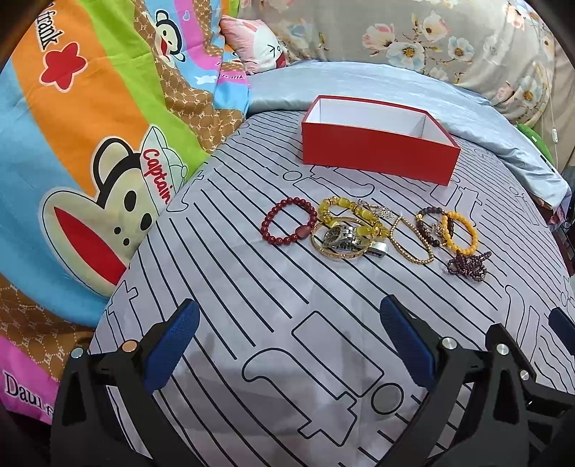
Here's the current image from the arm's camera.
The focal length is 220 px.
extra depth of the spot at (252, 136) over the spot at (363, 142) (inches) = 5.1
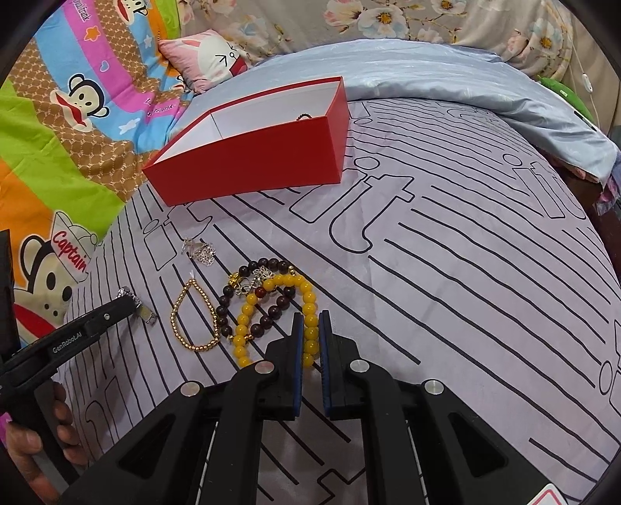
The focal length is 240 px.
extra depth of the spot at (261, 259) over the spot at (260, 329) (inches) = 1.3
